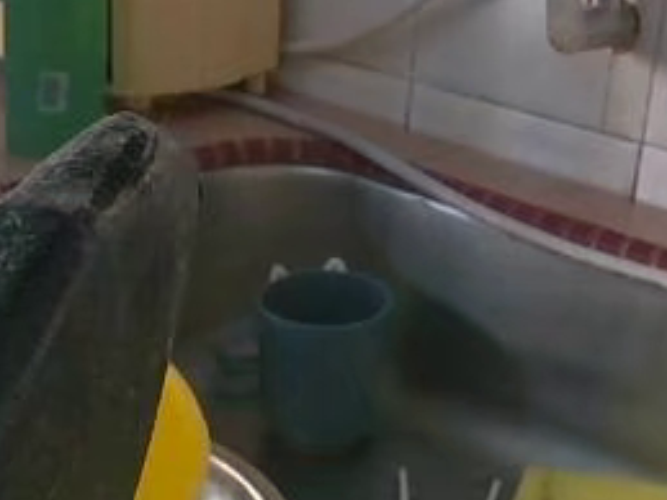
Input: depth check: point x=99, y=387 vs point x=397, y=496, which is farther
Output: point x=397, y=496
Input: What's the camera depth reading for point x=660, y=194 (inches)? Just the number.
Output: 25.4
Input: Point x=436, y=246 or point x=65, y=251: which one is nearer the camera?
Output: point x=65, y=251
Input: Estimate how far point x=318, y=264 lies from point x=660, y=194 in the physical scene. In inches, please. Just the number.
Output: 9.3
